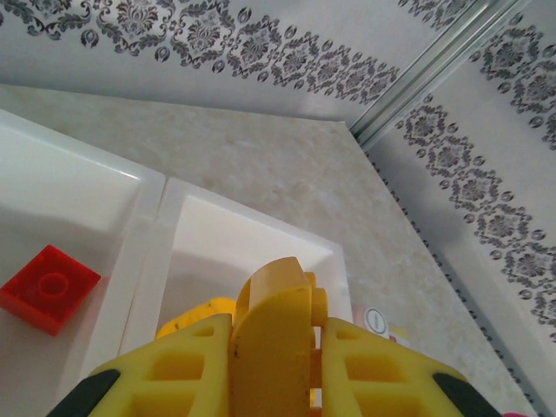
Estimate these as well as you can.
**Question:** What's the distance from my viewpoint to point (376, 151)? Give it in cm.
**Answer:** Close to 57.9cm.

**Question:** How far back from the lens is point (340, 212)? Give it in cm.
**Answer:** Approximately 39.2cm.

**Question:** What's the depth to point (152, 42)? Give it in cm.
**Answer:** Depth: 28.7cm.

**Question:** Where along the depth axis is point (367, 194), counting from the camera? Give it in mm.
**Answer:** Roughly 450mm from the viewpoint.

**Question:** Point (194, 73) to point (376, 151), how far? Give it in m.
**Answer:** Close to 0.354m.

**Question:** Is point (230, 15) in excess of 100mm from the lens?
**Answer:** Yes.

